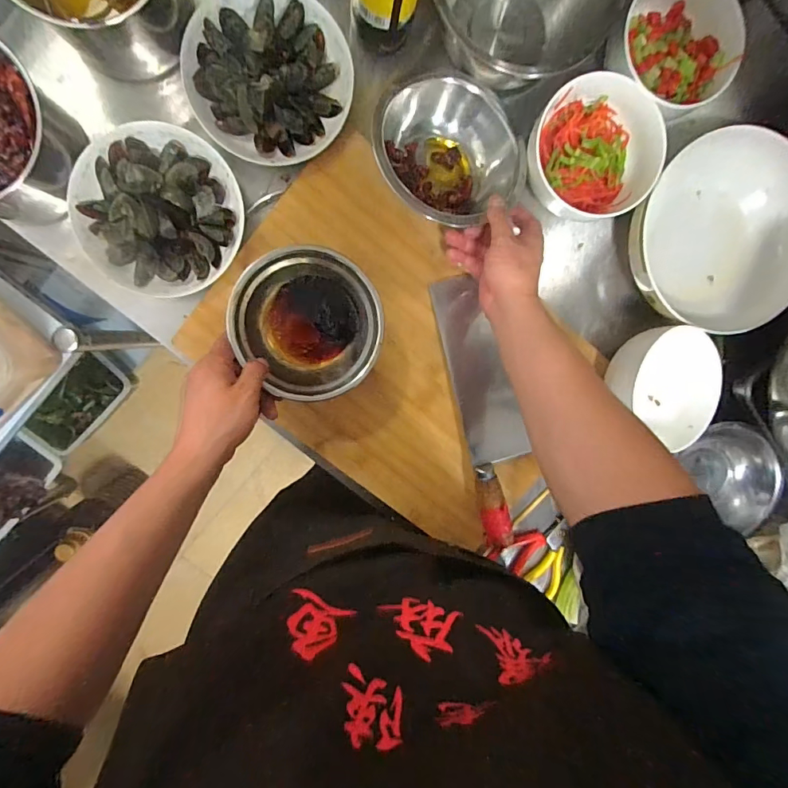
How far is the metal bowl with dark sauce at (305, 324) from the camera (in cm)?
46.2
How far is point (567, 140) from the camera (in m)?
0.48
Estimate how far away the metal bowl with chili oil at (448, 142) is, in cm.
49.4
